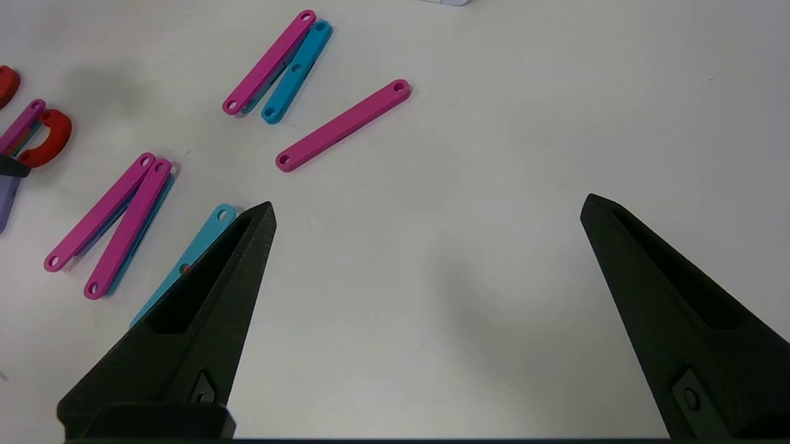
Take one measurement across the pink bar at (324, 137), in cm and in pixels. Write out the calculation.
Physical size ≈ 12.7 cm
Edges: (278, 167), (408, 84)
Apparent size = sqrt((408 - 278)^2 + (167 - 84)^2) = 154 px
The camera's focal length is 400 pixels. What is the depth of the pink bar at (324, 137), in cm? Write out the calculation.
Depth = focal length * physical size / apparent size = 400 * 12.7 / 154 = 33.0 cm
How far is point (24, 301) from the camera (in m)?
0.345
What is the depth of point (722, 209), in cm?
25.1
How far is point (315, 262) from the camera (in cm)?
29.7
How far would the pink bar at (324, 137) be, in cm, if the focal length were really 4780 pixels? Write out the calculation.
Depth = focal length * physical size / apparent size = 4780 * 12.7 / 154 = 394.2 cm
